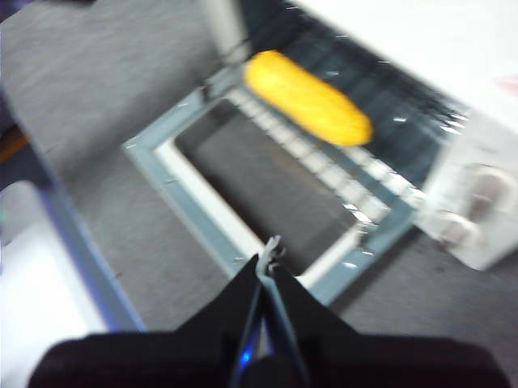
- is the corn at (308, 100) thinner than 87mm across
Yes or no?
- Yes.
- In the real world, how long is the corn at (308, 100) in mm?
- About 138mm.
